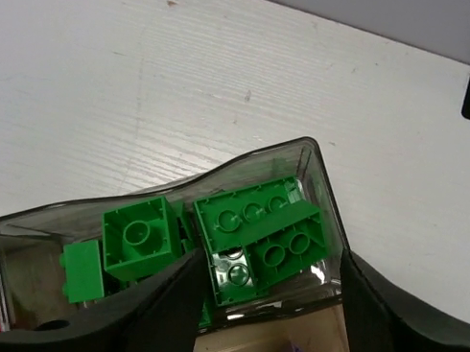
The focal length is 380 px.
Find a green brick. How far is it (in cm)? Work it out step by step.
Position in the image: (142, 243)
Edges: (103, 250), (178, 229)
Apparent size = √((178 - 103)² + (250 - 229)²) = 78 px
True size ≈ 3.5 cm
Distance from the camera = focal length × true size / apparent size = 380 × 3.5 / 78 = 17.1 cm
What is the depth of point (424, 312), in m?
0.087
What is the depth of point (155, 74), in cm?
24.4
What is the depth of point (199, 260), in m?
0.136
